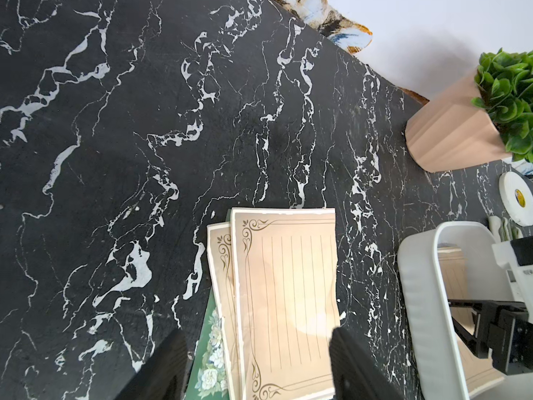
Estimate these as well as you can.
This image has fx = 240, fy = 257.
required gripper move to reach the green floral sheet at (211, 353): left: 4.6 cm; down: 13.6 cm; forward: 8.5 cm
